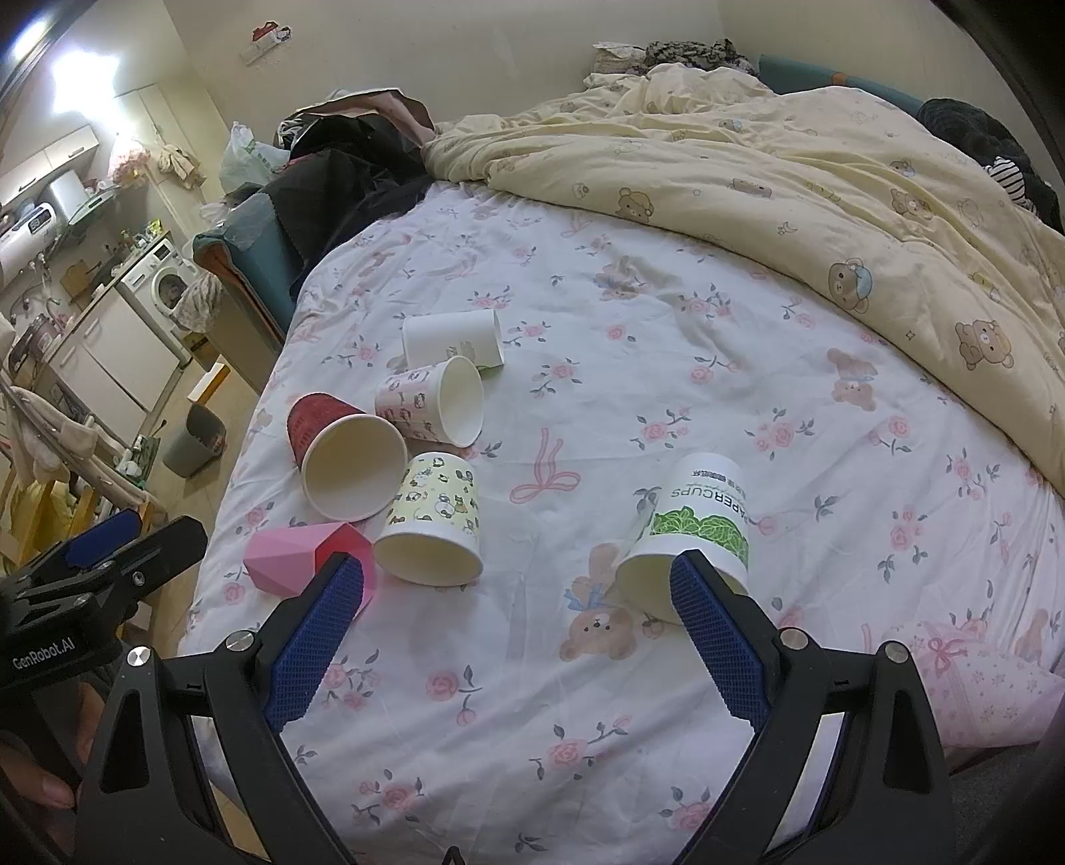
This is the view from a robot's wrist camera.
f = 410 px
1. For a person facing the camera, which one is on their right, the green-printed cup @ (700, 512) or the yellow cartoon cup @ (430, 535)?
(A) the green-printed cup (B) the yellow cartoon cup
B
2. For a vector drawn from the green-printed cup @ (700, 512) to the yellow cartoon cup @ (430, 535) in image coordinates, does its horizontal component point left or right?
(A) left (B) right
A
